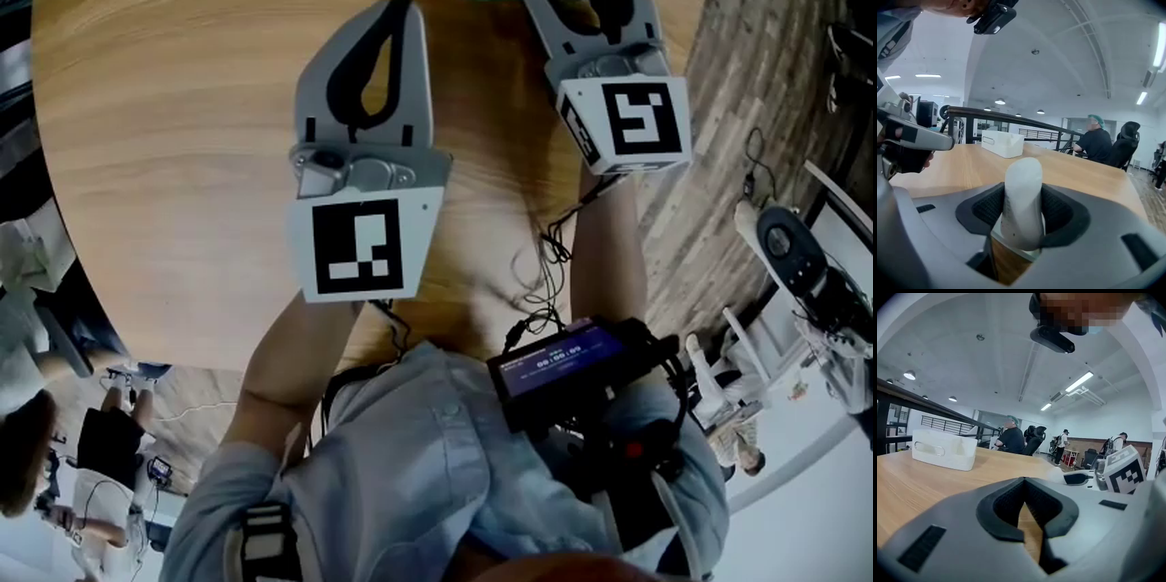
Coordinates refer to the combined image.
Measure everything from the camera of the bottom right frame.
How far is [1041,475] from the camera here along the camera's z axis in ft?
1.205

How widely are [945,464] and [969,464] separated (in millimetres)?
81

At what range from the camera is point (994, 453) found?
577 mm

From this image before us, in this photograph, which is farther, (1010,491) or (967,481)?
(967,481)

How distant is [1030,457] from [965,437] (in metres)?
0.522

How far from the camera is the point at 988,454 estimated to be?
20.24 inches

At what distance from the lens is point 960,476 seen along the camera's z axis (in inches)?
8.49

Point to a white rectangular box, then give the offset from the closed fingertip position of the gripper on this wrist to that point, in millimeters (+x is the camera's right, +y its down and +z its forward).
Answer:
[943, 453], offset (-256, -1, 104)

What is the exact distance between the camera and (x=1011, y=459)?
0.525 metres

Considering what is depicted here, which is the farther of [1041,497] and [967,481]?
[967,481]

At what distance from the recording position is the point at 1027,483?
3.86 inches

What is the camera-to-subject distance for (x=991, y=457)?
1.571ft

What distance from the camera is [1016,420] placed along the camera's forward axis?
4.521 ft

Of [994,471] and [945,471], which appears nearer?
[945,471]

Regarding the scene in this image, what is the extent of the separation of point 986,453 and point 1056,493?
20.90 inches

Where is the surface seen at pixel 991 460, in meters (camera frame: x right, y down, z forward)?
(-0.156, 0.124, 0.426)

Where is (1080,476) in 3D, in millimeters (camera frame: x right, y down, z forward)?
(145, 97, 175)

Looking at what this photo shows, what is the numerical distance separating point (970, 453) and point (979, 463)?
0.265ft
